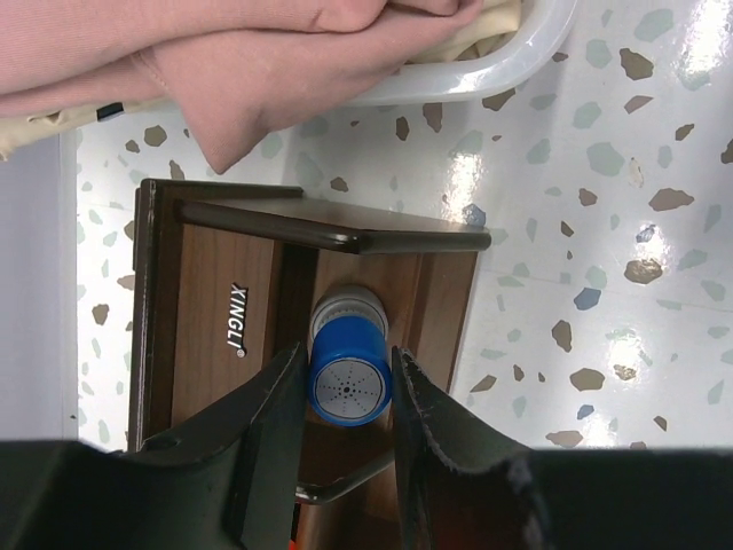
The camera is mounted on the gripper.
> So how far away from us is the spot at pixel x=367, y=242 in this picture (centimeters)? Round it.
The depth is 15 cm.
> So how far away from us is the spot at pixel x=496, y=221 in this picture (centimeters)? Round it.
The depth is 27 cm.
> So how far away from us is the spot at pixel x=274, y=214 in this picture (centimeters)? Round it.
The depth is 16 cm.
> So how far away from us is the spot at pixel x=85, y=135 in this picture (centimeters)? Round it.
The depth is 33 cm.
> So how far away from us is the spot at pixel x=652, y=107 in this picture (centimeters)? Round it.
The depth is 24 cm.
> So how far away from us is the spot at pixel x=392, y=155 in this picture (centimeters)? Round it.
The depth is 27 cm.
